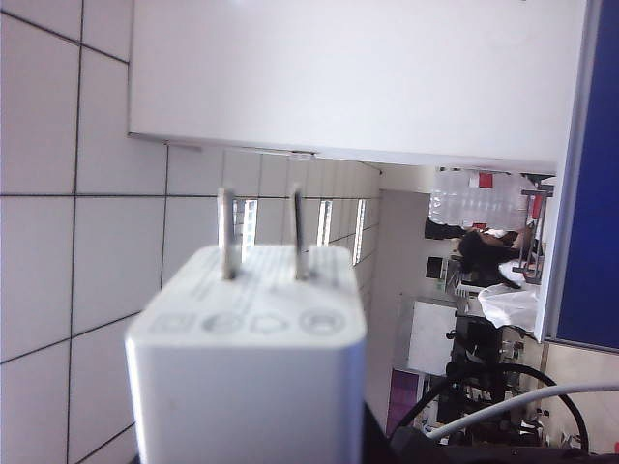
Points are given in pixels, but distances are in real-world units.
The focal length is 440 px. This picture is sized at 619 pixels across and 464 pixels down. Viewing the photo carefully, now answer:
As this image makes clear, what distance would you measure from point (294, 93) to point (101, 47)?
658mm

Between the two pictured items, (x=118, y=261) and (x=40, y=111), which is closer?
(x=40, y=111)

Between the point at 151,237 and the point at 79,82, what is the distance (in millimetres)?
642

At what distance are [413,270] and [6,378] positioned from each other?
11.349ft

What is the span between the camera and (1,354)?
1332mm

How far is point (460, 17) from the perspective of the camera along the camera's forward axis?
1.29 metres

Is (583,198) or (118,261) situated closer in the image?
(583,198)

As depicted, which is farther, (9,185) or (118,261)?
(118,261)

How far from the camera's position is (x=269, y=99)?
1487mm

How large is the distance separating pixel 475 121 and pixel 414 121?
0.18 m

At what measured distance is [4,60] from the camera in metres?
1.20

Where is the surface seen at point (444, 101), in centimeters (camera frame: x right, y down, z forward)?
(39.4, -39.4, 134.2)

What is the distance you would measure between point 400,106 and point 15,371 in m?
1.46

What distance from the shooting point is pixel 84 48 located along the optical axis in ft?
4.63

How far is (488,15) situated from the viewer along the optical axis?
1.27 metres

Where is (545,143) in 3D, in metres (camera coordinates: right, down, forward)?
(0.671, -0.254, 1.290)

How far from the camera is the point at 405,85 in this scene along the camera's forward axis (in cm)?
136.3

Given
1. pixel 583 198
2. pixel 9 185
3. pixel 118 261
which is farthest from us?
pixel 118 261

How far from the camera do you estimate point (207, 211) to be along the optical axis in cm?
211.5

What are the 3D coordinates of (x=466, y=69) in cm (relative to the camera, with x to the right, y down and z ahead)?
(45.0, -47.9, 131.0)

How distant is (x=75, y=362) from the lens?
5.145 ft

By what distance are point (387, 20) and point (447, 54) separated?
0.686 feet

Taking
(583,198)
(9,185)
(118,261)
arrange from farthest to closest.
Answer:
(118,261), (9,185), (583,198)
